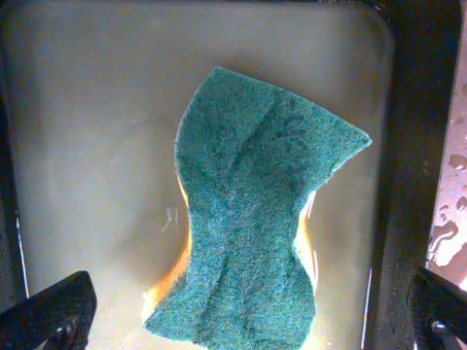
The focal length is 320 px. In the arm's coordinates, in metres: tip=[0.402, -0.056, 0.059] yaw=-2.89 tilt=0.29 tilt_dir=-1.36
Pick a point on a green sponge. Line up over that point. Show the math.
Green sponge: at (254, 198)
Going straight down, the gripper lands at: (249, 243)
Offset right in the image: about 0.002 m
Offset up in the image: about 0.019 m
Image right, in the arm's axes = (cos(yaw), sin(yaw)) = (cos(-2.89), sin(-2.89)) = (-0.969, -0.249)
Image up, in the arm's axes = (-sin(yaw), cos(yaw)) = (0.249, -0.969)
Move = offset right * image right + offset up * image up = 0.002 * (-0.969, -0.249) + 0.019 * (0.249, -0.969) = (0.003, -0.019) m
Goal = tip + move = (0.402, -0.056) + (0.003, -0.019) = (0.405, -0.075) m
Length of the move = sqrt(0.003^2 + (-0.019)^2) = 0.019 m
Lined up before the move (within 0.02 m)? 0.019 < 0.02, so yes
